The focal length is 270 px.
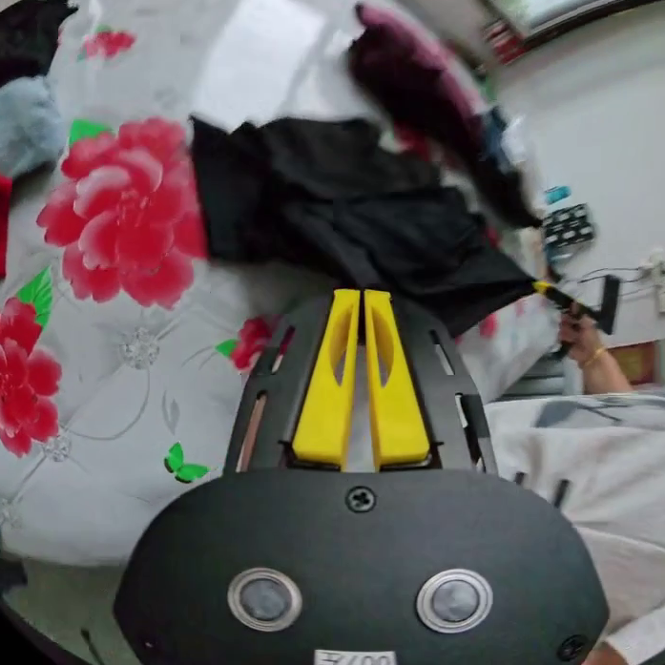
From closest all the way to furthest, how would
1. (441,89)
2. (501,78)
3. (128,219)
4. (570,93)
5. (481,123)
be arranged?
(128,219) → (441,89) → (481,123) → (570,93) → (501,78)

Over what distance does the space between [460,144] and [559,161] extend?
1418 mm

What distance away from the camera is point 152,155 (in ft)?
0.773

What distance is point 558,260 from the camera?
1.313 metres

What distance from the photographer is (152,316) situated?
242 mm

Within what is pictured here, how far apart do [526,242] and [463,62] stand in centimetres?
163.6

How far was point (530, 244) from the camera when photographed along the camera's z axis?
1.089 m

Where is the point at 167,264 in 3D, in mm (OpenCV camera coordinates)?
(-177, -65, 252)

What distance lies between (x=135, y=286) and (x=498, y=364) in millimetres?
808

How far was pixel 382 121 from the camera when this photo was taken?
1.588 feet

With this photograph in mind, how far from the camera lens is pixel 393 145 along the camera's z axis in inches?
19.56

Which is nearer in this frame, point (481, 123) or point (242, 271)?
point (242, 271)

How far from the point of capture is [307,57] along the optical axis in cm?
37.4

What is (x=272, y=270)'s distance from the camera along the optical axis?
0.320m

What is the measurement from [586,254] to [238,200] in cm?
201.3

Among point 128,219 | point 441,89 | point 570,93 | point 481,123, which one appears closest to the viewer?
point 128,219

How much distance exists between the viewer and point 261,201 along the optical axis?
0.970ft

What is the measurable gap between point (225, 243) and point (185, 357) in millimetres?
130

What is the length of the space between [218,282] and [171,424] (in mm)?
157

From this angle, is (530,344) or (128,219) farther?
(530,344)

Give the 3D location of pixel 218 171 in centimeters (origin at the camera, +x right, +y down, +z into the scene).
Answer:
(-14.5, -18.9, 27.5)

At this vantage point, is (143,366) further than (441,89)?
No

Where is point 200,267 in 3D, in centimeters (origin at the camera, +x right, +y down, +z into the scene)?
(-14.6, -6.6, 27.1)
